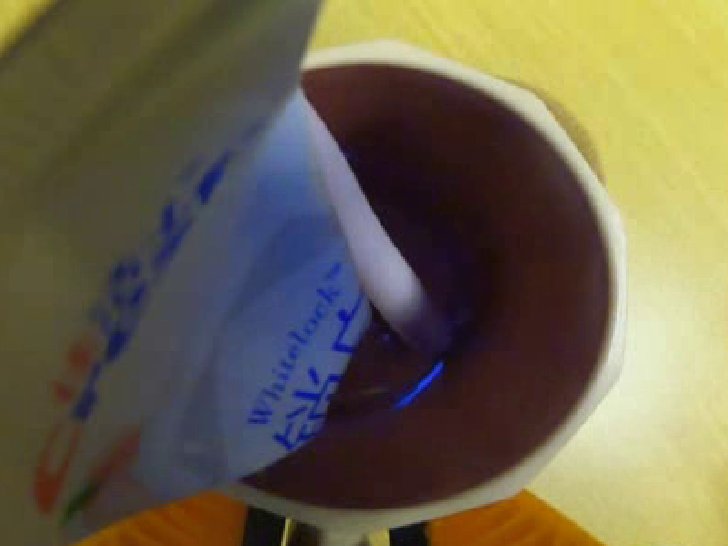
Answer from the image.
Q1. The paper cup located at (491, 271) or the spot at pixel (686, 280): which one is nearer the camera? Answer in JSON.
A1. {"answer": "paper cup located at (491, 271)"}

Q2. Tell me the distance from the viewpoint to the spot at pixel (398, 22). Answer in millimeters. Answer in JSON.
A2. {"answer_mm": 223}

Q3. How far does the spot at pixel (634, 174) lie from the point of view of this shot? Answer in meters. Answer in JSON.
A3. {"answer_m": 0.223}

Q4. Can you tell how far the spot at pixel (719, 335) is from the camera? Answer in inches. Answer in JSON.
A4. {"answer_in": 8.6}

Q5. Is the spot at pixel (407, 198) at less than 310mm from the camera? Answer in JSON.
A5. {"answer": true}

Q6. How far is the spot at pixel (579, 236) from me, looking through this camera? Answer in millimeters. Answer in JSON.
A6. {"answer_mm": 96}

